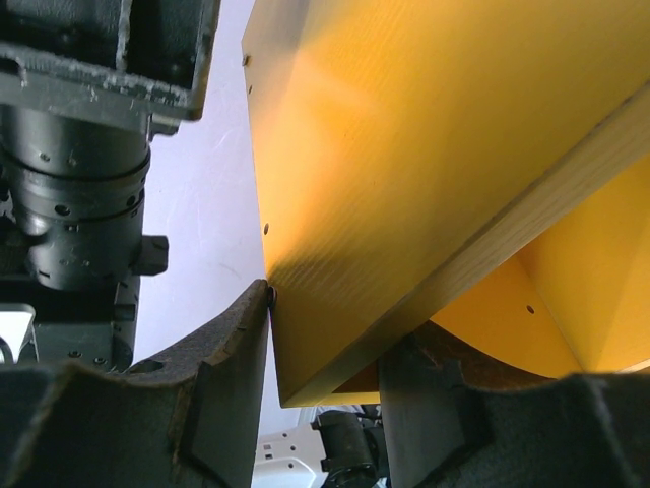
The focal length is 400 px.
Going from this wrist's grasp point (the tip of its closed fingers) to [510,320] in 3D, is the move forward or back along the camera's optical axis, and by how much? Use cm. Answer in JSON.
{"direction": "forward", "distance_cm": 4.3}

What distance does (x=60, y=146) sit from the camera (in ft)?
0.493

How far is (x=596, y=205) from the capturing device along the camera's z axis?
0.199 metres

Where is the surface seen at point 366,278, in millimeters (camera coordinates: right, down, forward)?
(9, 8, 92)

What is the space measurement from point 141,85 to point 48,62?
0.023 meters

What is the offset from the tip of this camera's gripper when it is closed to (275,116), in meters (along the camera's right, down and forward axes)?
(-0.020, -0.070, 0.017)

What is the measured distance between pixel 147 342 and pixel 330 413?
1.221ft

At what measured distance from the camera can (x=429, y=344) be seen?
88 mm

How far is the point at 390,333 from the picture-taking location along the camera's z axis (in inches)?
3.56

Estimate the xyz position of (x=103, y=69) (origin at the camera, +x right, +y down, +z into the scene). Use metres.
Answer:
(-0.063, -0.049, 0.109)

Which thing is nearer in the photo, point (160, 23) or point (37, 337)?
point (160, 23)

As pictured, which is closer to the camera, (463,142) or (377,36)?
(463,142)

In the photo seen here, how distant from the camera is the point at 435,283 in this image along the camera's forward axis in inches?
2.98

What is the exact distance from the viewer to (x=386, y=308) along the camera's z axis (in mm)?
83

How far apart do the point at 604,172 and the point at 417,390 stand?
0.179 feet

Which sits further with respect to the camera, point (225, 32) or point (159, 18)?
point (225, 32)

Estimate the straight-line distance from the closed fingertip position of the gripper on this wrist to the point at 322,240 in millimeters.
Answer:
40

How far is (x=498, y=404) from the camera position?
47 millimetres

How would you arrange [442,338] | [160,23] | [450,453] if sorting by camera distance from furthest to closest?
[160,23]
[442,338]
[450,453]

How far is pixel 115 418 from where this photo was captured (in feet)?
0.147

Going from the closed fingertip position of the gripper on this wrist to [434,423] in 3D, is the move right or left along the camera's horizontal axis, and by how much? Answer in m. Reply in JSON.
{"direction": "right", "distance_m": 0.022}

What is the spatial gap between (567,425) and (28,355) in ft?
0.877

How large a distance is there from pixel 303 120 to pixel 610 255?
0.161m

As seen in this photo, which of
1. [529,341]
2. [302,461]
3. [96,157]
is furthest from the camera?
[302,461]

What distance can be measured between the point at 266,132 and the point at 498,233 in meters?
0.130

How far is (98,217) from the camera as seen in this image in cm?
17.8

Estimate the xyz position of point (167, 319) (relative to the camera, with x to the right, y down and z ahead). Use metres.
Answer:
(-0.283, 0.133, 0.692)
